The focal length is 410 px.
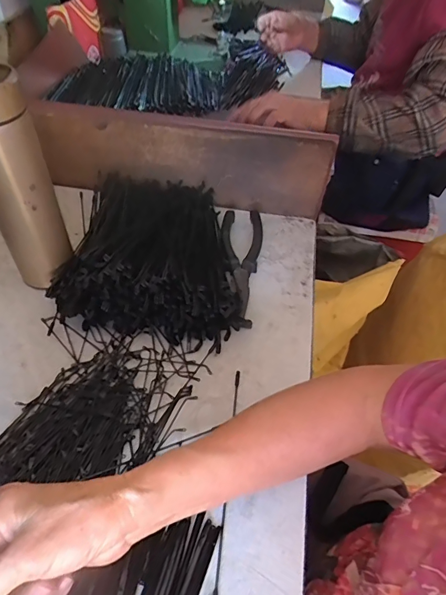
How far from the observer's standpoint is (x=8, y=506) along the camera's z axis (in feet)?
0.787

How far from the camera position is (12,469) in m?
0.343

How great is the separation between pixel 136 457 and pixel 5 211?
0.265 metres

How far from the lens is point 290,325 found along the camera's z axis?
45.7cm

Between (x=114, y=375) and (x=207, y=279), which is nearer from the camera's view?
(x=114, y=375)

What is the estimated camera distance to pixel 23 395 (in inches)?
15.40

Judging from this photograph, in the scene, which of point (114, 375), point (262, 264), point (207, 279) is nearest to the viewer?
point (114, 375)

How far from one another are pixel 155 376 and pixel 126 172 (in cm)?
31.5

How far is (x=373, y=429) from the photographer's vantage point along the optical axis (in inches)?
12.37

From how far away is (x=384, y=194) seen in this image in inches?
37.16

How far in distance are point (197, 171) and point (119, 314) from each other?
0.238m

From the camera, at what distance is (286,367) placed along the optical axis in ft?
1.390

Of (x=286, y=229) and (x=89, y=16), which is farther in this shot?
(x=89, y=16)

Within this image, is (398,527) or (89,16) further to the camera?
(89,16)

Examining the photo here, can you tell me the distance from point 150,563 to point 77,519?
0.344 ft

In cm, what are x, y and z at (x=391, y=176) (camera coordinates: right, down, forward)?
(35.8, -25.7, 88.3)

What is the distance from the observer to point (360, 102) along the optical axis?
0.656 metres

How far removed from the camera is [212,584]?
0.299 m

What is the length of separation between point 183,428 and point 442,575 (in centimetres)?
21.7

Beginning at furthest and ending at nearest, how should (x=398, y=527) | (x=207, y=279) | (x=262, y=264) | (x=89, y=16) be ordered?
(x=89, y=16)
(x=262, y=264)
(x=207, y=279)
(x=398, y=527)

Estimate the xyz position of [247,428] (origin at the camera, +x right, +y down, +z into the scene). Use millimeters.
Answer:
(18, 96, 303)

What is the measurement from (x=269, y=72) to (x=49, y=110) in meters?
0.542

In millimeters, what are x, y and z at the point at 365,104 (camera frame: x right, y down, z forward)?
(227, -309, 662)
